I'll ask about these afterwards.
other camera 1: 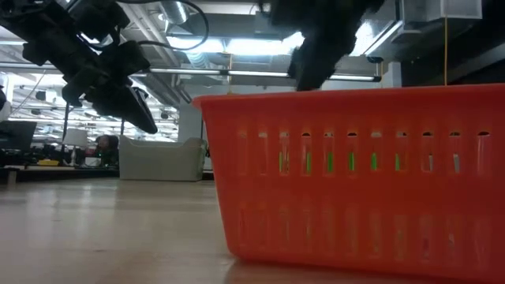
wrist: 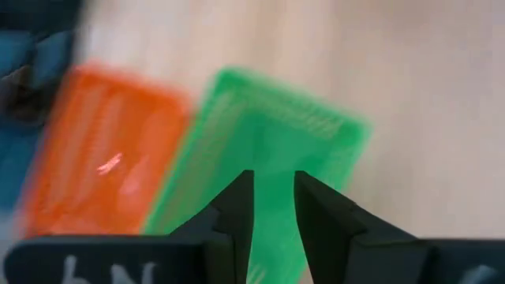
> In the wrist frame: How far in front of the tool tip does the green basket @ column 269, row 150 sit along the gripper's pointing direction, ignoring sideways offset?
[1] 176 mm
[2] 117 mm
2
